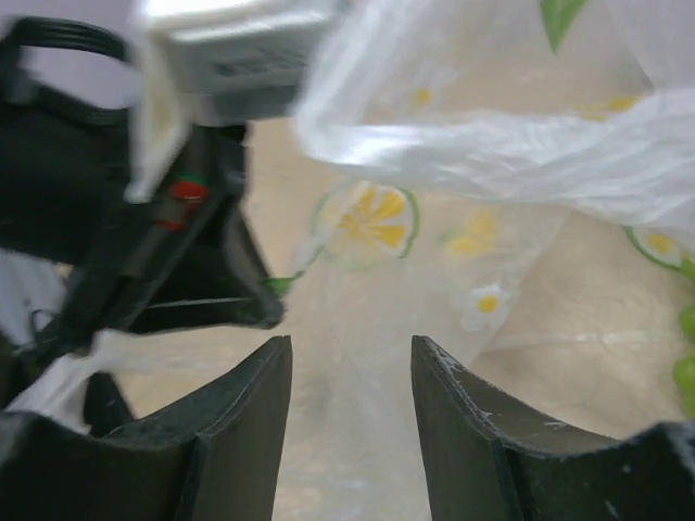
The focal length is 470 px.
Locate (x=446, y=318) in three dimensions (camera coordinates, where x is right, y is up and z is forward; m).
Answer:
(0.071, -0.041, 0.335)

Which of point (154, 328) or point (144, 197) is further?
point (154, 328)

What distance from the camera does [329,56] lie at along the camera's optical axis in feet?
0.387

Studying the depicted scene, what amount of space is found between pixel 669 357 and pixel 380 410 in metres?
0.182

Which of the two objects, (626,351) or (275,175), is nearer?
(626,351)

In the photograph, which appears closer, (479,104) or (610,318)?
(610,318)

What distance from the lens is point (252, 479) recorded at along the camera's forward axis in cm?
9.6

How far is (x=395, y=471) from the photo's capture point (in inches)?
12.08

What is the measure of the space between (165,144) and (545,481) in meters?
0.117

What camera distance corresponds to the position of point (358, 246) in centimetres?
39.1

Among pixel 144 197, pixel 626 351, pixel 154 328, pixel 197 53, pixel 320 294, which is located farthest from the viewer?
pixel 320 294

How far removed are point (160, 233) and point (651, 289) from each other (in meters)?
0.285

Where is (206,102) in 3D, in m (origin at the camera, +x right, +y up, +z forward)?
(-0.037, 0.041, 0.124)

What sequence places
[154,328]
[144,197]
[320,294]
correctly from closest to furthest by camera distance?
1. [144,197]
2. [154,328]
3. [320,294]

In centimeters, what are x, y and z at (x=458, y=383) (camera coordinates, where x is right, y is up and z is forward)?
(2.3, -2.5, 9.6)

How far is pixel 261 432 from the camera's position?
10.1cm

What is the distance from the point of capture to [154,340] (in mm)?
432

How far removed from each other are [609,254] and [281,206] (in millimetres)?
275

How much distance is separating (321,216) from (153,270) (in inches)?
10.31

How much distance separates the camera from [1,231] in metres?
0.144

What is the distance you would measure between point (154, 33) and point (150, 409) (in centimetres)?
37.2

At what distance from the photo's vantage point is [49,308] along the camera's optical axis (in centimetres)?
51.5

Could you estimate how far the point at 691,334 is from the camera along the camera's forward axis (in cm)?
26.9
